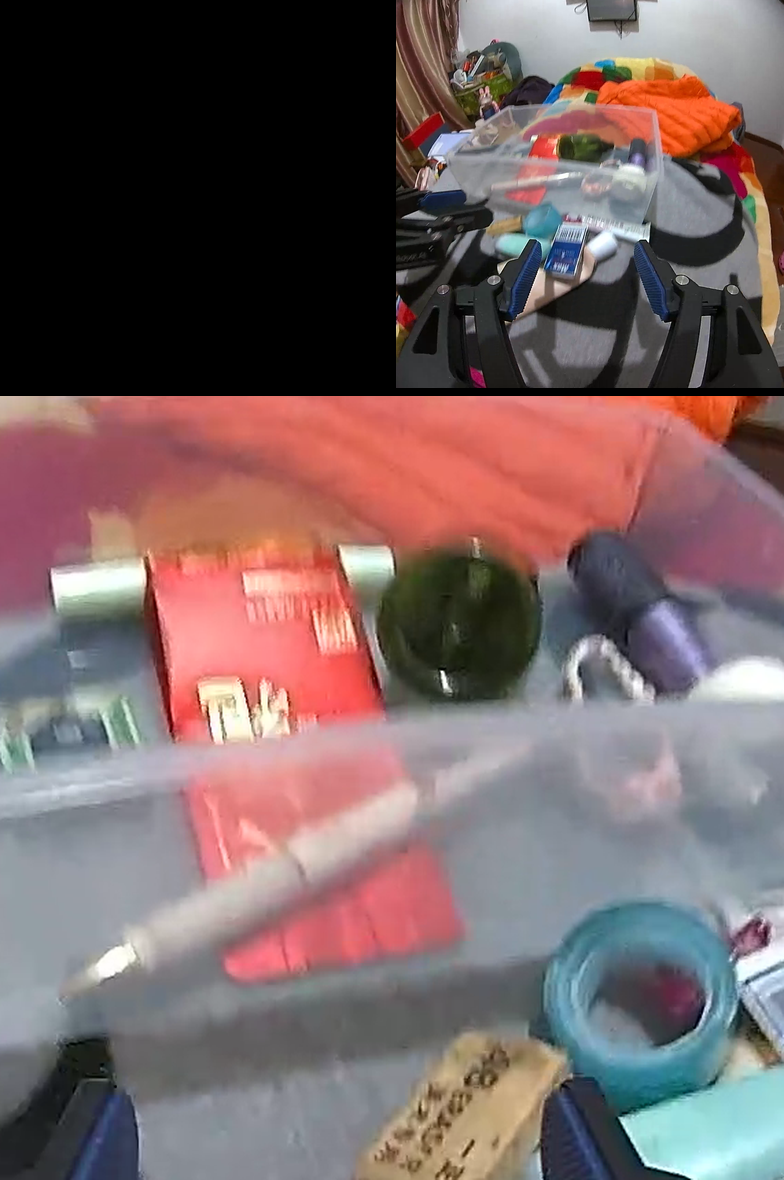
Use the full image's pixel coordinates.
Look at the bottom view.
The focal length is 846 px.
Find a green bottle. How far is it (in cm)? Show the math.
Location: (460, 629)
Edges: (370, 633), (541, 618)
Size in the image = √((541 − 370)² + (633 − 618)²) = 172 px
Actual size ≈ 4.4 cm
Distance = focal length × actual size ÷ size in the image = 846 × 4.4 ÷ 172 = 21.6 cm
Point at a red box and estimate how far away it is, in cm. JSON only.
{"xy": [267, 656], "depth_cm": 20.9}
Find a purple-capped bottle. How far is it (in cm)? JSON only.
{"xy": [643, 623], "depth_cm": 25.1}
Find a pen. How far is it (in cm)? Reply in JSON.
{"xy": [286, 875], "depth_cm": 13.4}
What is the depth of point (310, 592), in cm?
21.7
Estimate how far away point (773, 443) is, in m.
2.017
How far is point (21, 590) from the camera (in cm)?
23.4
